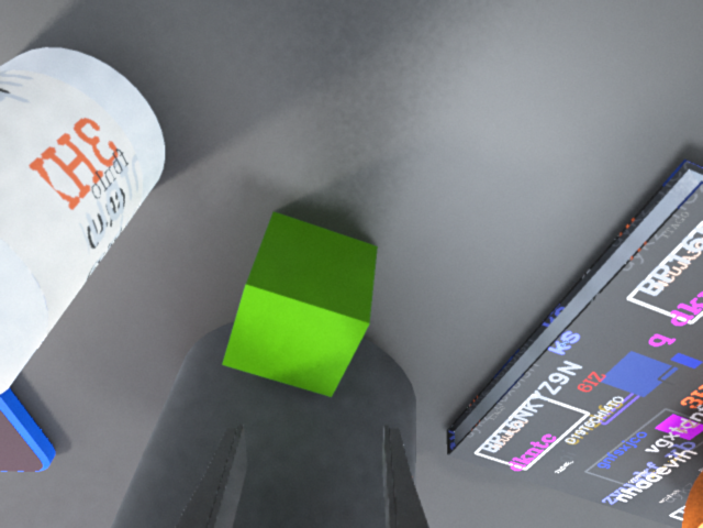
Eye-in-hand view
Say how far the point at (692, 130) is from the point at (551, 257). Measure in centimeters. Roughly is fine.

4 cm.

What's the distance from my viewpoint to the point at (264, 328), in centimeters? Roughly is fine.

14 cm.

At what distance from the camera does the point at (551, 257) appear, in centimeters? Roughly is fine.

15 cm.

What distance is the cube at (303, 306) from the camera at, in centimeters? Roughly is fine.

13 cm.

